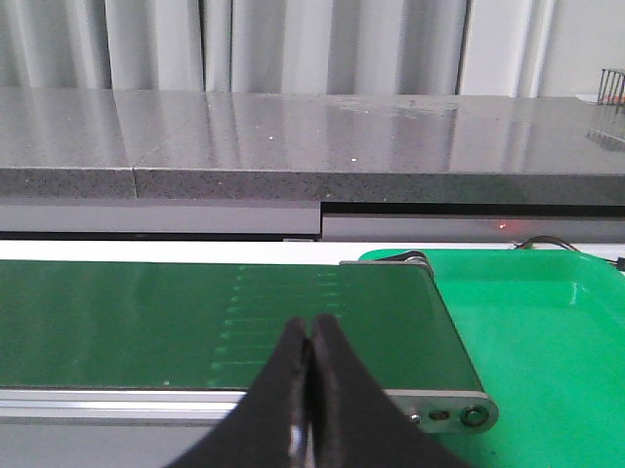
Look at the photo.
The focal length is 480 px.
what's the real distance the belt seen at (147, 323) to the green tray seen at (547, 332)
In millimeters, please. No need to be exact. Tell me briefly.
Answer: approx 345 millimeters
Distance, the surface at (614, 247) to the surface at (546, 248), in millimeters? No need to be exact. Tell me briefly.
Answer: Around 90 millimeters, point to point.
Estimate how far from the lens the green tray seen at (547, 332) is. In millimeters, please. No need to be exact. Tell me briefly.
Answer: 439 millimeters or so.
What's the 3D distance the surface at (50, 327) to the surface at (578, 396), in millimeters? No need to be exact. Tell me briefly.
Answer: Somewhere around 383 millimeters.
